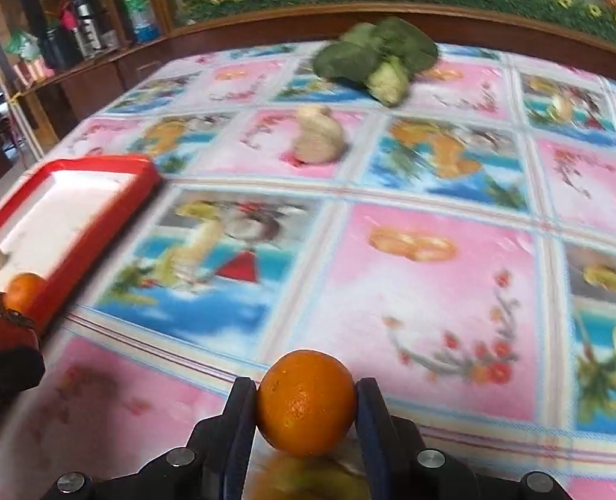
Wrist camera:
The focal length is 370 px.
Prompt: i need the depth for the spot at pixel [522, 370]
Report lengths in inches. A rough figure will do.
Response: about 6 inches

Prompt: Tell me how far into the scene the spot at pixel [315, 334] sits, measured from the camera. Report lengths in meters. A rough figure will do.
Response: about 0.18 meters

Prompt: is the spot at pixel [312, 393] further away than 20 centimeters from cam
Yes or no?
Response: no

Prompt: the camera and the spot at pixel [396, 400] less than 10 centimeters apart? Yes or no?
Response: no

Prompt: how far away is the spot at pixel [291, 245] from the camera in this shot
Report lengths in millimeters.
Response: about 226 millimeters

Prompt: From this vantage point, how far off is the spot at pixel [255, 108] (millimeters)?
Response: about 393 millimeters

